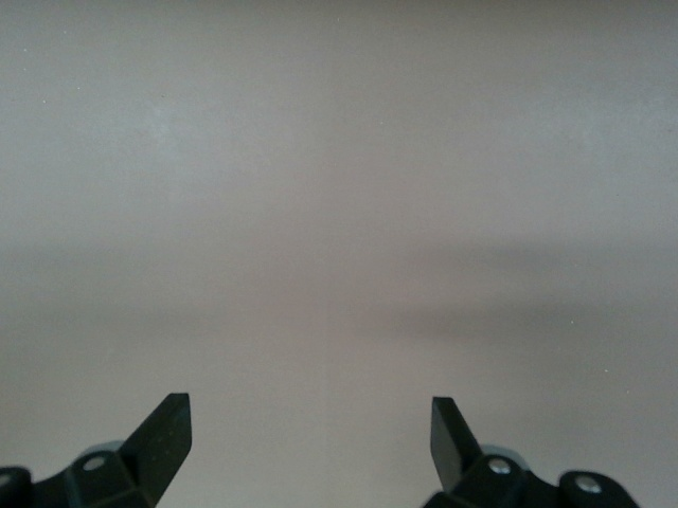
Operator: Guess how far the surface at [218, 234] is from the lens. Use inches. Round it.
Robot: 19 inches
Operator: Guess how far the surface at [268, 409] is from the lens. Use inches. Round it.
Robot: 21 inches
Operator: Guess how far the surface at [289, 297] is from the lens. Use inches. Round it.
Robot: 20 inches
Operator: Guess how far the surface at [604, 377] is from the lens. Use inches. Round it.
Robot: 20 inches
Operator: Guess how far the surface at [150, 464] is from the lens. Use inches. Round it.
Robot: 5 inches
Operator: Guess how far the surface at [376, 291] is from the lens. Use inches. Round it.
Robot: 20 inches
